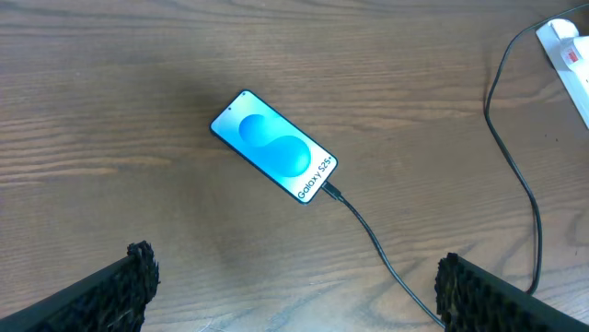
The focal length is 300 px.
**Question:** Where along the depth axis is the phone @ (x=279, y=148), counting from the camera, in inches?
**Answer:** 14.8in

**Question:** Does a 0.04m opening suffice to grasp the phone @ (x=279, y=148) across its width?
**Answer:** nope

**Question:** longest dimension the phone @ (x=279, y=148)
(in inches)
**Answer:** 6.0in

